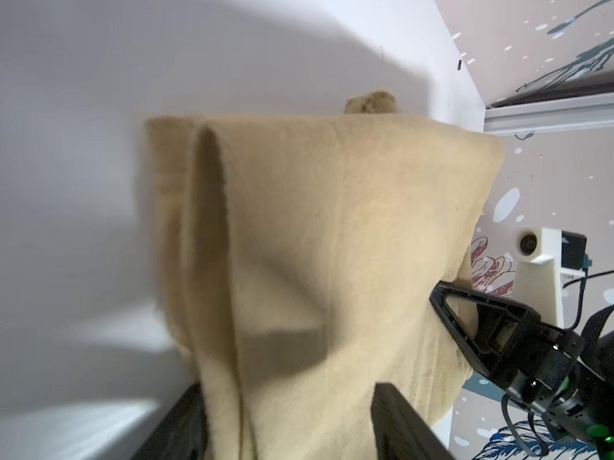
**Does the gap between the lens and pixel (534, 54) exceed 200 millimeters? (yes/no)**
yes

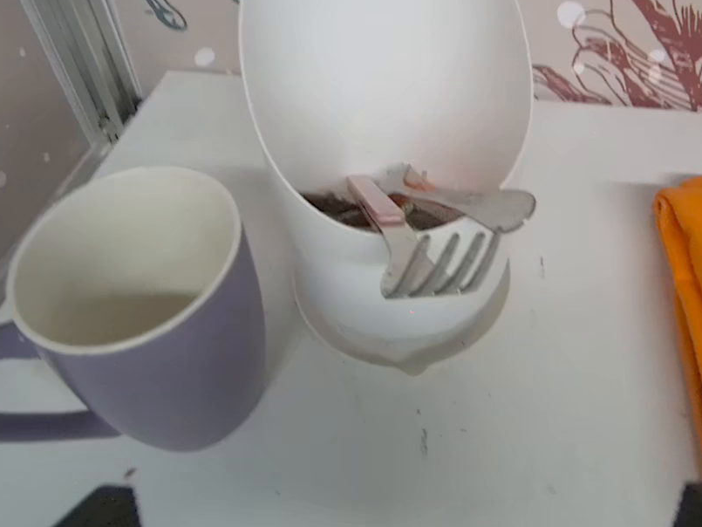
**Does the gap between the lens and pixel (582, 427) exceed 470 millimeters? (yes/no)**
no

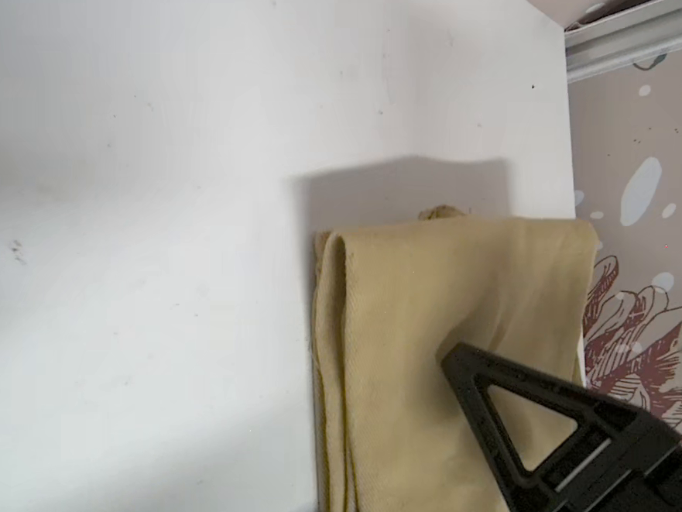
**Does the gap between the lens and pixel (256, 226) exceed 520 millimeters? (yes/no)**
no

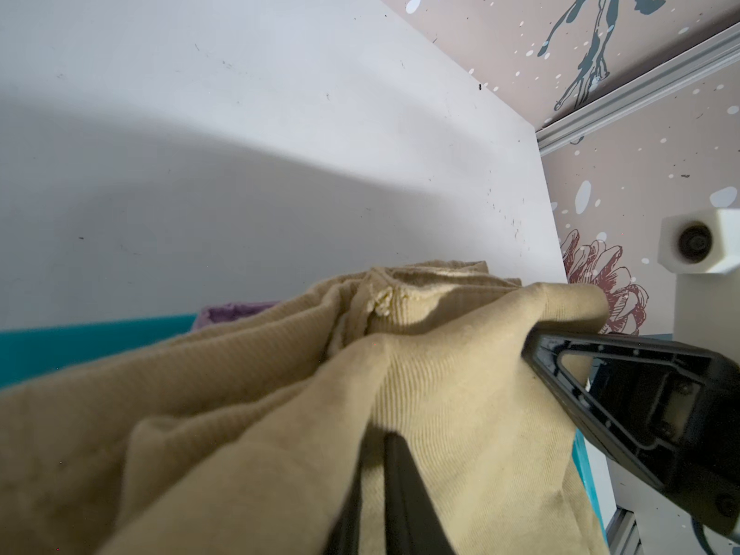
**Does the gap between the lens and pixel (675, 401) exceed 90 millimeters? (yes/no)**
yes

